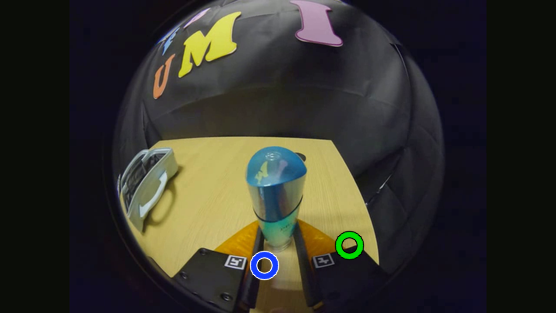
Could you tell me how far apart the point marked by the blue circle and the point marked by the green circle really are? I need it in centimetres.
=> 13.7
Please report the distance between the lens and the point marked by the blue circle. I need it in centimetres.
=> 15.8
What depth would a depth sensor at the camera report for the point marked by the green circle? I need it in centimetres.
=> 17.9
